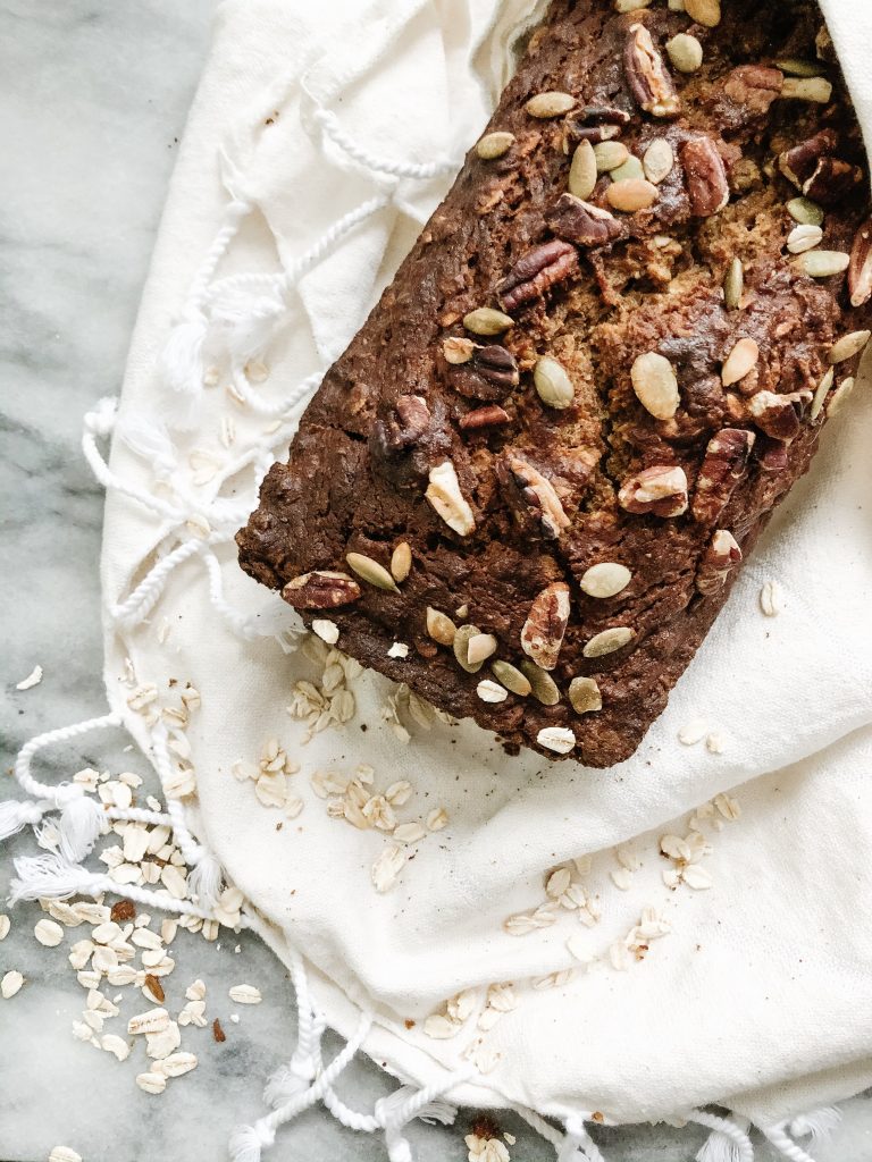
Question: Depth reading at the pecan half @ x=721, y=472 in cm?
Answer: 37.1

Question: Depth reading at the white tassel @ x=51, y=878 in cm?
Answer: 45.2

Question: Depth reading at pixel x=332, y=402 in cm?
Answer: 39.5

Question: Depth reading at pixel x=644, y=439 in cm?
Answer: 37.1

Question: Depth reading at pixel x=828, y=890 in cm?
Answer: 43.4

